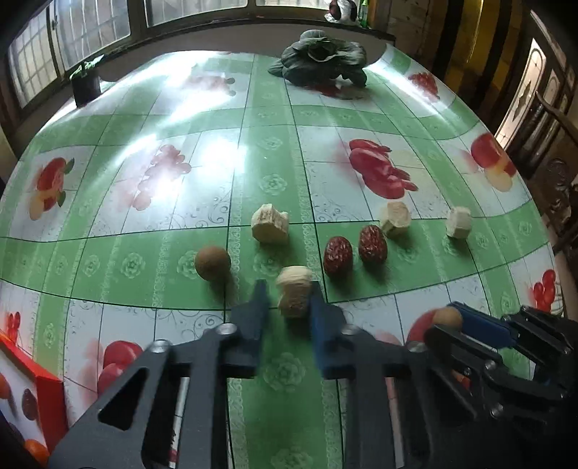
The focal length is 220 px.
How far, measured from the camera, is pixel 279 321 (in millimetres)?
122

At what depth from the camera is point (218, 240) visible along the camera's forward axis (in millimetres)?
149

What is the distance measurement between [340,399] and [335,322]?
0.057 meters

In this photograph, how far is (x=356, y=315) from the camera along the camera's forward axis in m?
0.125

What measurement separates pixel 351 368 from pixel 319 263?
83 millimetres

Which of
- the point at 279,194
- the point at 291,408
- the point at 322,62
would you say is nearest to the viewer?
the point at 291,408

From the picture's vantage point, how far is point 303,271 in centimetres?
11.3

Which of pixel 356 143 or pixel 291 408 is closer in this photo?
pixel 291 408

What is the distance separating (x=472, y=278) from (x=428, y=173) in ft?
0.414

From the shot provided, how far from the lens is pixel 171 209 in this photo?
0.162m

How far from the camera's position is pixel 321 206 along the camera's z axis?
0.555 ft

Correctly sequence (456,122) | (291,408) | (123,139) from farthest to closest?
(456,122) > (123,139) > (291,408)

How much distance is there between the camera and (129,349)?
10.3 cm

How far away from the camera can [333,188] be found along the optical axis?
18.0cm

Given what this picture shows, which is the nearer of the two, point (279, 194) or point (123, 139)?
point (279, 194)

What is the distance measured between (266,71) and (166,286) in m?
0.409

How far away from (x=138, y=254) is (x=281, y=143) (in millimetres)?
168

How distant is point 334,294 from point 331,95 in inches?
12.23

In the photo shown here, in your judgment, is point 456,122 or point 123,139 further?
point 456,122

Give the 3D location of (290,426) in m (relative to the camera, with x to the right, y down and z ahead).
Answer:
(0.002, 0.104, 0.088)

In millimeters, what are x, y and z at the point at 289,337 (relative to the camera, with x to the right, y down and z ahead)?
(2, 58, 117)

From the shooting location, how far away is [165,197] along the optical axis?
0.554ft

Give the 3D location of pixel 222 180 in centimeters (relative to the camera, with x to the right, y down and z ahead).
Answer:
(-5.4, -4.7, 18.0)
